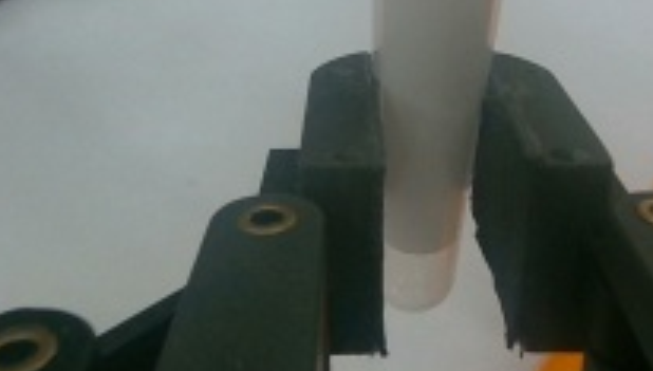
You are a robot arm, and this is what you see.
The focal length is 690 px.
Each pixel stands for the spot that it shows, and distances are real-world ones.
**Question:** What distance separates the spot at pixel [470, 156] from the spot at pixel [264, 286]? A rough figure will do.
**Answer:** 41 millimetres

**Question:** quick q: the spot at pixel [71, 153] farther from cam than the spot at pixel [483, 305]?
**Answer:** yes

**Question:** Could you estimate how far the spot at pixel [106, 68] is from the camera? A rough figure will do.
**Answer:** 298 millimetres

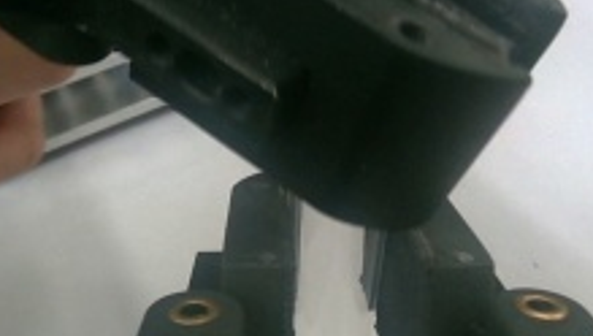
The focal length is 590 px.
**Question:** What distance separates the spot at pixel [215, 228] from the spot at pixel [66, 323]? A rough figure will do.
**Answer:** 69 millimetres

**Question:** quick q: the spot at pixel [385, 285] farther from cam than the spot at pixel [215, 228]?
**Answer:** no

**Question:** Could you estimate how far the spot at pixel [66, 323] is from the camera? A rough figure will do.
**Answer:** 215 millimetres

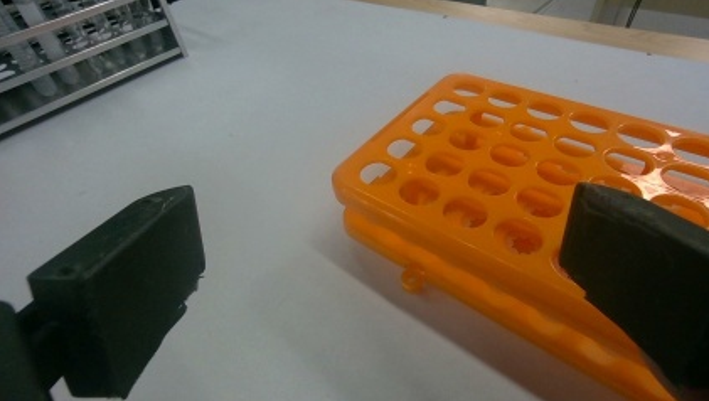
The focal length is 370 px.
**Question:** What distance separates the spot at pixel [142, 128] from the spot at pixel [142, 78]? A rough figure will do.
**Answer:** 101 millimetres

**Question:** quick q: the spot at pixel [142, 128] farther from cam than the spot at pixel [637, 167]?
**Answer:** yes

**Question:** Could you estimate how far the spot at pixel [403, 278] is from the camera? A rough figure will do.
**Answer:** 170 millimetres

